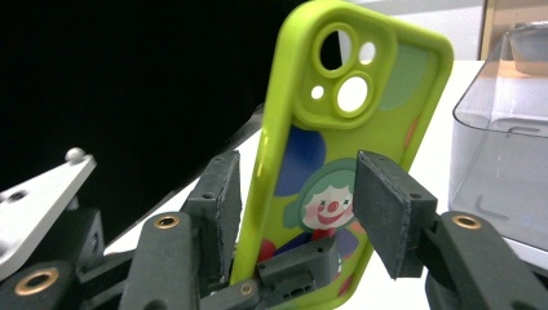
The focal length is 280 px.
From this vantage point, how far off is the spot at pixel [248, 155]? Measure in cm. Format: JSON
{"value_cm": 40.4}
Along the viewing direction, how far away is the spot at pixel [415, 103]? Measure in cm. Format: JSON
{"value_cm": 11.7}
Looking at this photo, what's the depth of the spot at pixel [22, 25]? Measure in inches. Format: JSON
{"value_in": 30.4}
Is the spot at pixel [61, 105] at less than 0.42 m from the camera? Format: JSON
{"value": false}
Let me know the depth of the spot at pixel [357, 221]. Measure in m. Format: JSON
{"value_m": 0.138}
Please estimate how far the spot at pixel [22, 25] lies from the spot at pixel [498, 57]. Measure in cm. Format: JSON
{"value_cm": 107.2}
